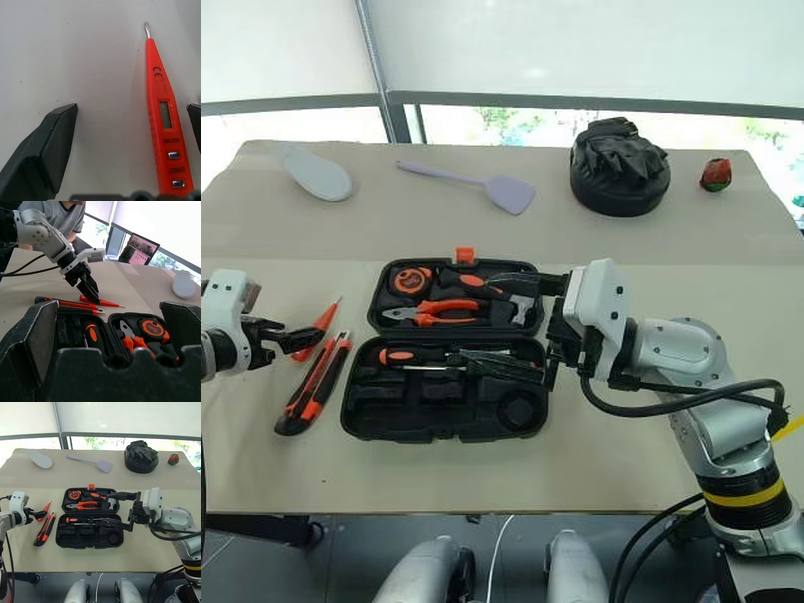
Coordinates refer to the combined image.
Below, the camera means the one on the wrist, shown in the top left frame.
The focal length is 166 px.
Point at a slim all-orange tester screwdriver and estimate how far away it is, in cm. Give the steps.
Position in the image: (164, 117)
Edges: (148, 111), (176, 106)
Size in pixels = √((176 − 148)² + (111 − 106)²) = 28 px
Actual size ≈ 1.7 cm
Distance from the camera = focal length × actual size ÷ size in pixels = 166 × 1.7 ÷ 28 = 10.1 cm
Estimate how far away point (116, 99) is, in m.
0.108
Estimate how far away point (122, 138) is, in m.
0.100
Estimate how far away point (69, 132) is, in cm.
8.7
